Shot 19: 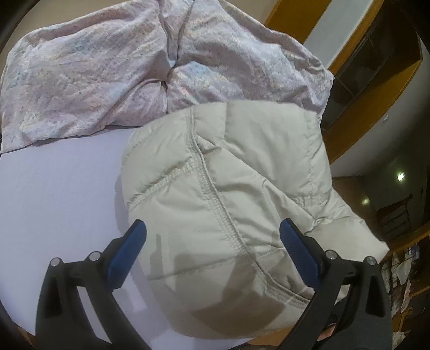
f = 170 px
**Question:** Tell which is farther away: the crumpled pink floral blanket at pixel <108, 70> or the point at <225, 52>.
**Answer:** I'd go with the point at <225, 52>.

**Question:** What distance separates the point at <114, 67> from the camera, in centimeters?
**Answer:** It's roughly 25.6 cm from the lens.

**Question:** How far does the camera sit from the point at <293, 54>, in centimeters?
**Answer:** The camera is 35.4 cm from the point at <293, 54>.

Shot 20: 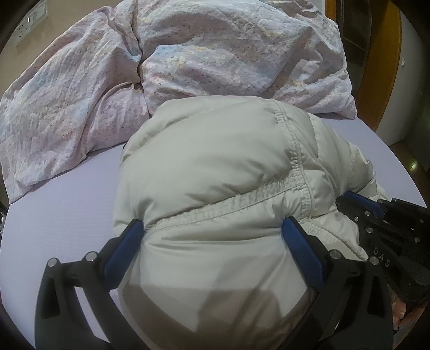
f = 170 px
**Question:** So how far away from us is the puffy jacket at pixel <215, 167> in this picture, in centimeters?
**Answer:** Looks like 10.3 cm.

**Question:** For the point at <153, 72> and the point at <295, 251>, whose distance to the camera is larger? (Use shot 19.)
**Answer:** The point at <153, 72> is farther.

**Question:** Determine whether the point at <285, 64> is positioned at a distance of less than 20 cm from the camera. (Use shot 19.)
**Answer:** nope

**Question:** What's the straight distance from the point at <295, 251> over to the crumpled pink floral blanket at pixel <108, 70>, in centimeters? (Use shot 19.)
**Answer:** 43.0 cm or so.

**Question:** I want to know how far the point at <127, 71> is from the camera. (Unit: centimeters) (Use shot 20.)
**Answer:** About 25.5 cm.

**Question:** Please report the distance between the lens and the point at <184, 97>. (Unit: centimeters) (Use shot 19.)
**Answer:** The point at <184, 97> sits about 35.8 cm away.

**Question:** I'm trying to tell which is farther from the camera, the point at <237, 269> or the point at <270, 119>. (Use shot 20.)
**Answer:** Farther: the point at <270, 119>

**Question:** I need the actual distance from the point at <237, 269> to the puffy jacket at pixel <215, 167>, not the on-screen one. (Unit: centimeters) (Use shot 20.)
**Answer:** The distance is about 6.5 cm.

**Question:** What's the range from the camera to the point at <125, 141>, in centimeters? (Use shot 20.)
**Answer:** Maybe 29.8 cm.

